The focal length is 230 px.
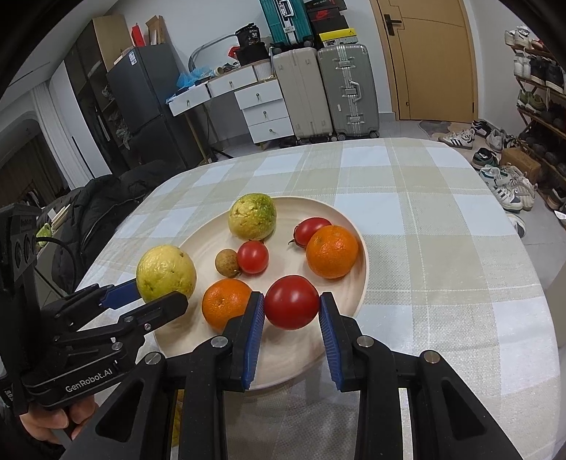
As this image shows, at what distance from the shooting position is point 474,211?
0.598 ft

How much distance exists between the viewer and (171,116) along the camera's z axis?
1.683 metres

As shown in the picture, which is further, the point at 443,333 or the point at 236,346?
the point at 443,333

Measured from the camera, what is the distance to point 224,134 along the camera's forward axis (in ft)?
6.977

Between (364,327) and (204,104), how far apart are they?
240.8 centimetres

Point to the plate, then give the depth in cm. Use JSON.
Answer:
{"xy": [361, 285], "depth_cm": 14.1}

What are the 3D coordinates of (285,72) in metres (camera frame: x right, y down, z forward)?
(0.010, -1.105, 1.292)

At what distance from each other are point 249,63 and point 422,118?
5.269ft

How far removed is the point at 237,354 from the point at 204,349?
0.012m

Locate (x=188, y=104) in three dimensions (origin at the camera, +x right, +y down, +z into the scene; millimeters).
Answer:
(-785, -1053, 1534)

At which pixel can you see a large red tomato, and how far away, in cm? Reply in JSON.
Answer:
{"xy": [291, 302], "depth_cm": 10.8}

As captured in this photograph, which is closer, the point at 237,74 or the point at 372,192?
the point at 372,192

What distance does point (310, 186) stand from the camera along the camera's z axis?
0.994 feet

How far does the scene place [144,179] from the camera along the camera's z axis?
2.558ft

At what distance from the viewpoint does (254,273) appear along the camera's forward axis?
194 mm

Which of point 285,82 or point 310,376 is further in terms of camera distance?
point 285,82

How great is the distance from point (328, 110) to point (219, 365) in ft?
5.556

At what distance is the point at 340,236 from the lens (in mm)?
161

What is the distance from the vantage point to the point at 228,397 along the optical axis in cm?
12.5
